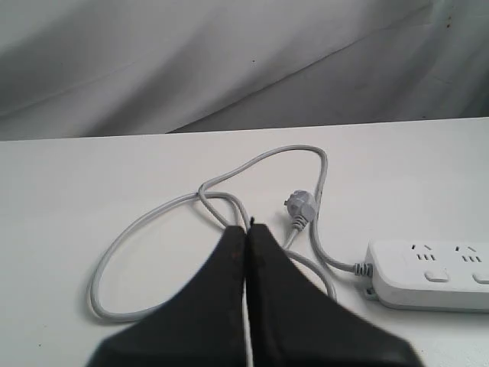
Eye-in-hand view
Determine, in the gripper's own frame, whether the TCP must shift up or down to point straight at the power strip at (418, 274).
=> Down
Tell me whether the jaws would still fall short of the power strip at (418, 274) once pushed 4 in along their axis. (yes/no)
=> Yes
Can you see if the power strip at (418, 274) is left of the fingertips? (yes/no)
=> No
